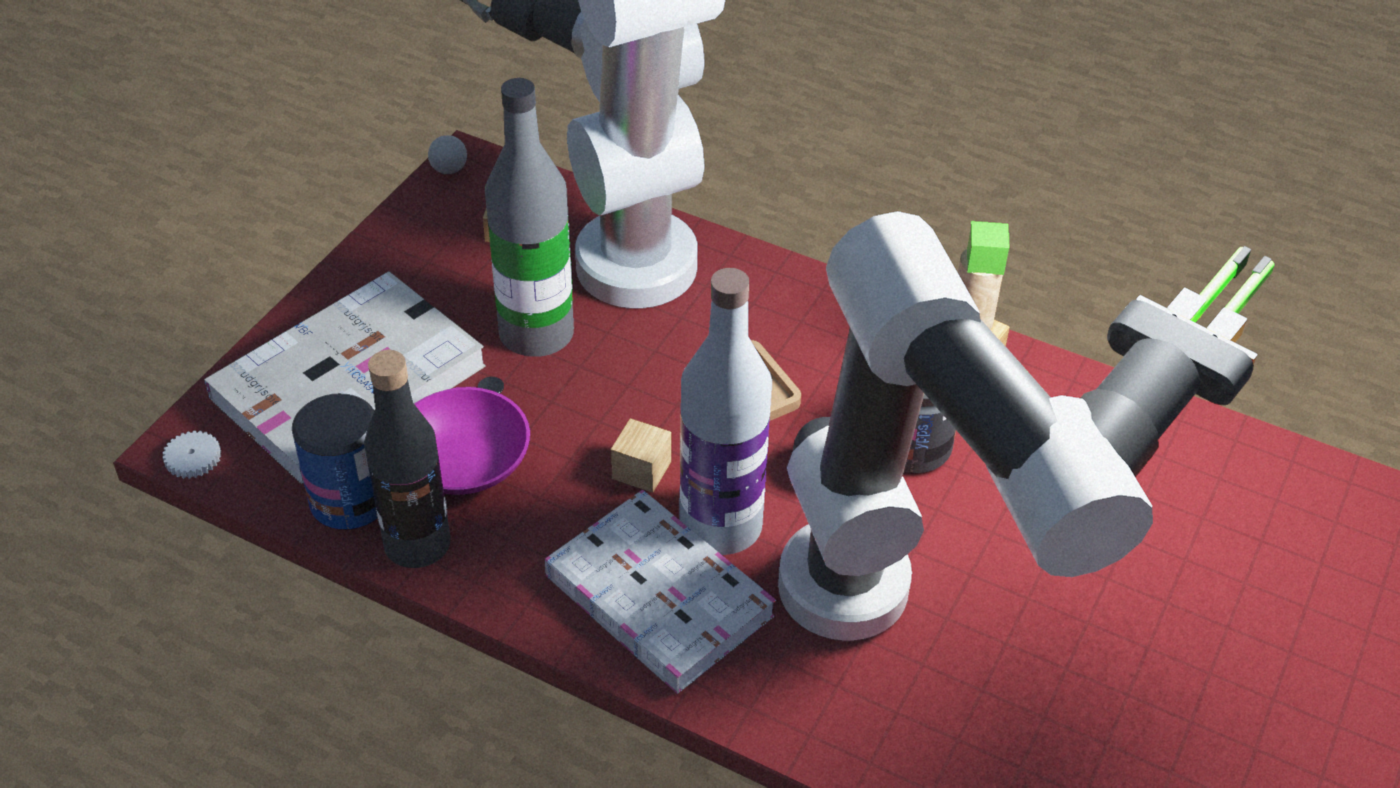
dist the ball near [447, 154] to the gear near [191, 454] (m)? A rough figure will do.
0.5
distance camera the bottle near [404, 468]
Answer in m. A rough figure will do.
1.4
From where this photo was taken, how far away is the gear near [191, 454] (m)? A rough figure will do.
1.6
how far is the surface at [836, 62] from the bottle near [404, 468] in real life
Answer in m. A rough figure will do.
2.3
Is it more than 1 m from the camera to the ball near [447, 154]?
yep
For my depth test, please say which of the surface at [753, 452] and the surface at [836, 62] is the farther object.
surface at [836, 62]
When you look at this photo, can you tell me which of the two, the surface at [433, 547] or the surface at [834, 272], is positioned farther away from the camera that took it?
surface at [433, 547]
